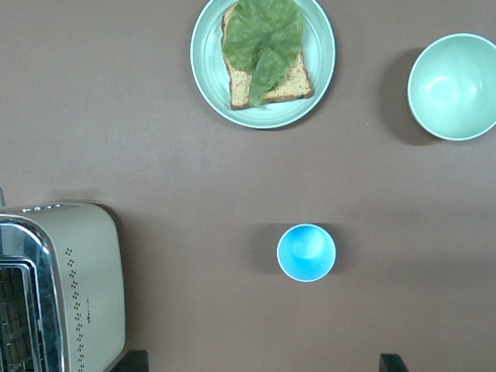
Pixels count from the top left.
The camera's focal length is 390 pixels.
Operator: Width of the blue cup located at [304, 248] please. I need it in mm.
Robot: The width across the blue cup located at [304, 248] works out to 84 mm.
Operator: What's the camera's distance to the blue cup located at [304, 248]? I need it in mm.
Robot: The camera is separated from the blue cup located at [304, 248] by 589 mm.
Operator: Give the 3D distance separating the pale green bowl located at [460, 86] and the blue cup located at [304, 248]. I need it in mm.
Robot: The pale green bowl located at [460, 86] and the blue cup located at [304, 248] sit about 320 mm from each other.
